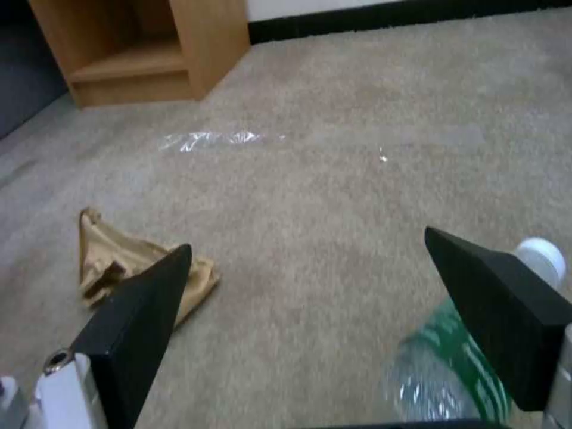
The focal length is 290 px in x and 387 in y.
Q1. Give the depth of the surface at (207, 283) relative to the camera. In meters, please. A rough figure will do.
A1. 0.29m

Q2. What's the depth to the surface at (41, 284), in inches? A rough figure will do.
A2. 14in

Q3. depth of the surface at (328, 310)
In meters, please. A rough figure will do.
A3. 0.27m

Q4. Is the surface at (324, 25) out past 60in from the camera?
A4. No

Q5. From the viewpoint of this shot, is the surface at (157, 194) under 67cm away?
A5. Yes

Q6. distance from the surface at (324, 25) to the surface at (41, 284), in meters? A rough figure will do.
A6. 0.77m

